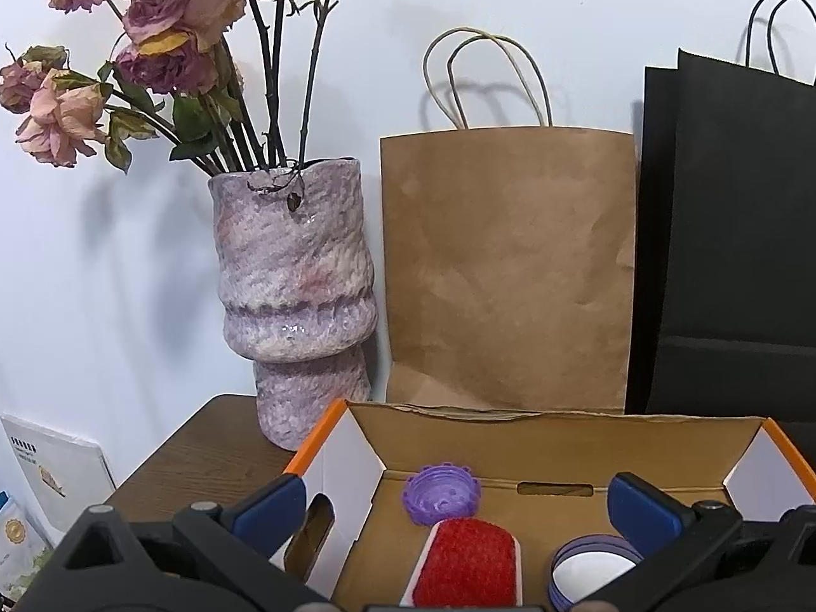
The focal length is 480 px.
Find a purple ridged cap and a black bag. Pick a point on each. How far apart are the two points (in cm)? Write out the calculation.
Purple ridged cap: pixel (444, 491), depth: about 32.0 cm
Black bag: pixel (786, 199), depth: about 25.6 cm
Difference across the image: about 31.1 cm
Depth difference = 32.0 - 25.6 = 6.4 cm
Straight-line distance = sqrt(difference across the image^2 + depth difference^2) = sqrt(31.1^2 + 6.4^2) = 31.8 cm
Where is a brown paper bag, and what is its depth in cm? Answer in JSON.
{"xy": [508, 230], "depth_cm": 34.2}
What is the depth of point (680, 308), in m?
0.296
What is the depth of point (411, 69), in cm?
35.5
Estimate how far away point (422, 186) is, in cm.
35.7
